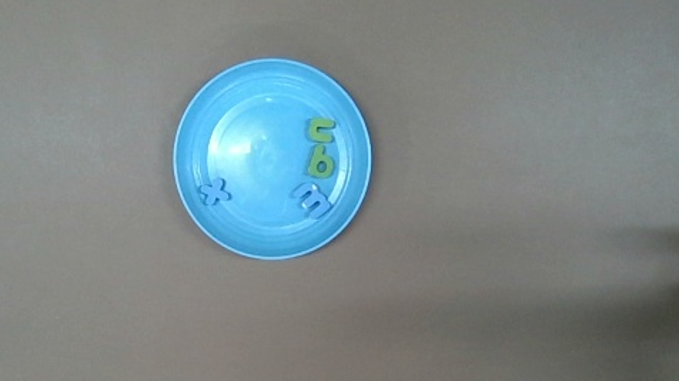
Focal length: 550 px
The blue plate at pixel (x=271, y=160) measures 19.8 centimetres across.
